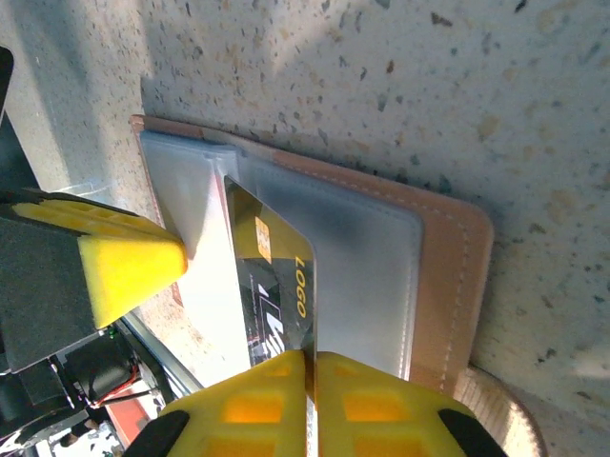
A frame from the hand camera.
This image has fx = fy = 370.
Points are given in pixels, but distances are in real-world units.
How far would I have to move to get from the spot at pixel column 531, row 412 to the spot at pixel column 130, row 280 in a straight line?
roughly 13.0 cm
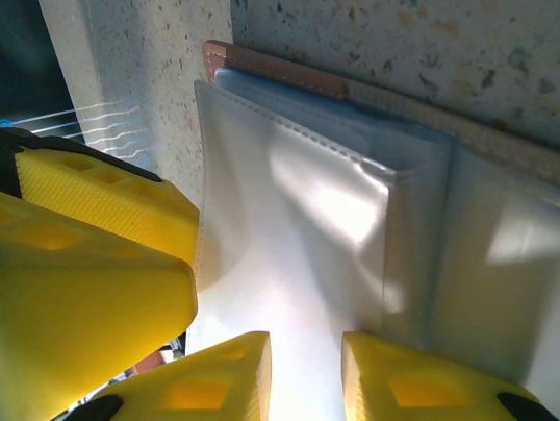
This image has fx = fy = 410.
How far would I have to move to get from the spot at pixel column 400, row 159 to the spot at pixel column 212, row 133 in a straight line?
roughly 5.7 cm
